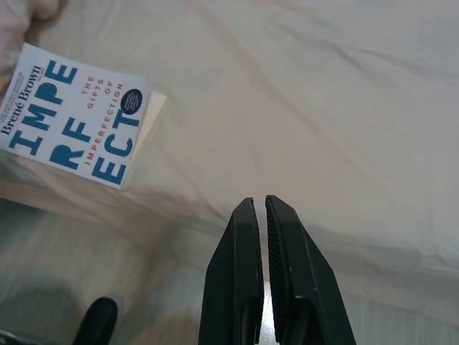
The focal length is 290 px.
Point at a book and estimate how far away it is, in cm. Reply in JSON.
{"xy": [80, 118], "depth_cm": 36.8}
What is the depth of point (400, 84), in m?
0.409
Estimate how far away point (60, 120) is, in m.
0.368
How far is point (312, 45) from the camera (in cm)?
43.5
